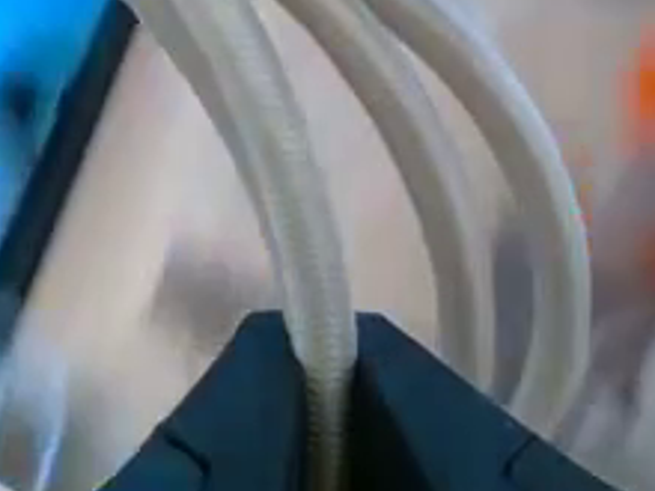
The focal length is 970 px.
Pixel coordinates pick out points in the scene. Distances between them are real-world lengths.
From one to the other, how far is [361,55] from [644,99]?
383 millimetres

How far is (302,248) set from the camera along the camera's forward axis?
0.092m

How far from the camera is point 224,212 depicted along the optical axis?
528 millimetres

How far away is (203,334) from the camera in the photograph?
478 millimetres

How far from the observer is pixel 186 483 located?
6.7 centimetres

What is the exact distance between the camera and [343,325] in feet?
0.309

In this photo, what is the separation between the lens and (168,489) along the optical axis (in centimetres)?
6.6

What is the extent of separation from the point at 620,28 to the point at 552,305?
0.478 meters

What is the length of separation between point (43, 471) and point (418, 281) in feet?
0.645

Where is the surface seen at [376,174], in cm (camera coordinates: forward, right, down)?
(52.8, 2.5, -3.9)

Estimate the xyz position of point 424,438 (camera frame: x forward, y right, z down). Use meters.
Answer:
(0.077, 0.007, 0.015)

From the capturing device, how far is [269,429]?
0.252 ft

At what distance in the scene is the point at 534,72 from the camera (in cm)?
55.6

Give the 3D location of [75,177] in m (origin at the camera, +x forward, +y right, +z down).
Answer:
(0.568, -0.153, -0.041)

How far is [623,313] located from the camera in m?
0.421
